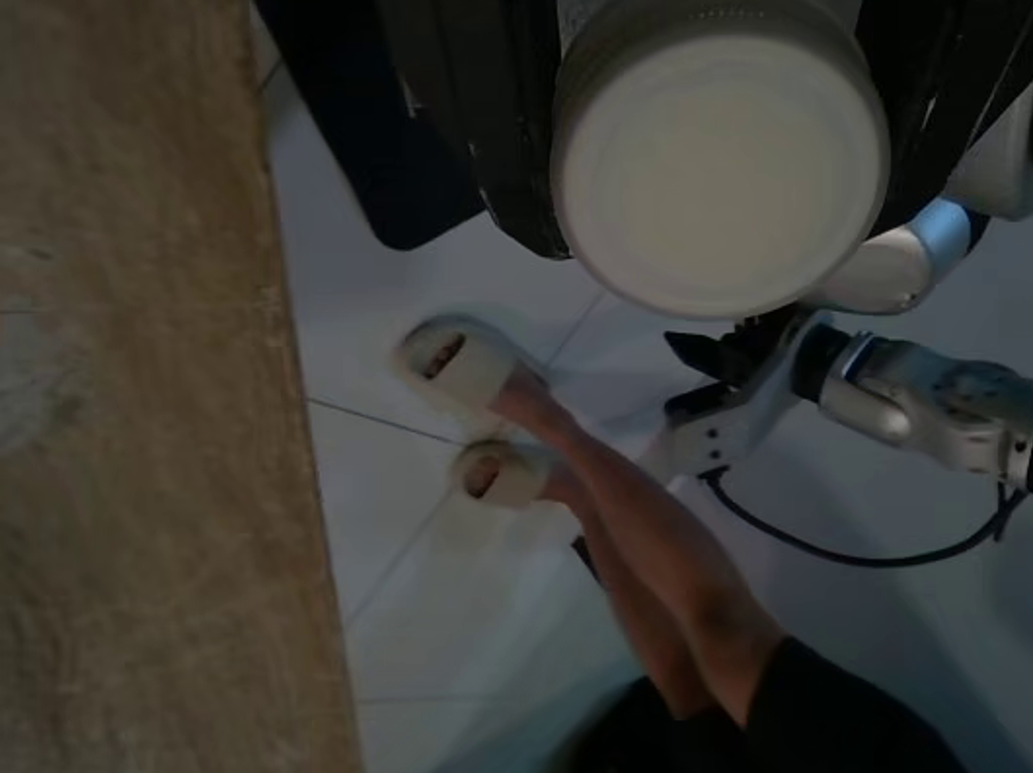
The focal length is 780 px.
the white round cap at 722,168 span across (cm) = 3.3
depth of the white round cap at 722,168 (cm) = 7.7
